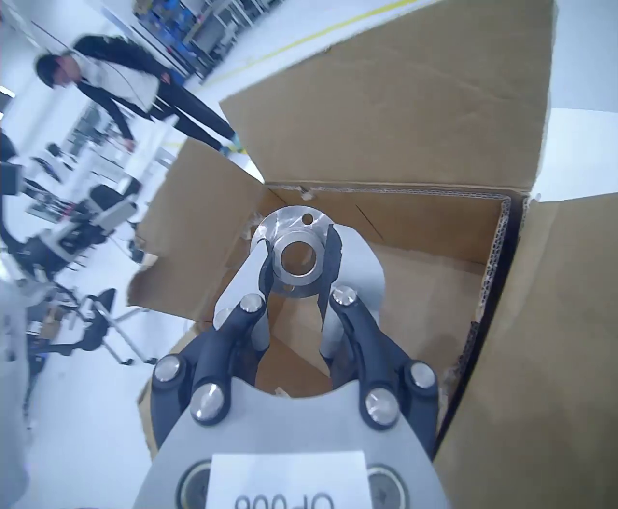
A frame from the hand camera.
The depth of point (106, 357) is 7.4 ft.
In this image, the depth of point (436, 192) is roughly 0.6 ft.
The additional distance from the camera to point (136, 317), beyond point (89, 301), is 2.1 ft.
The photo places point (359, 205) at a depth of 0.9 ft.
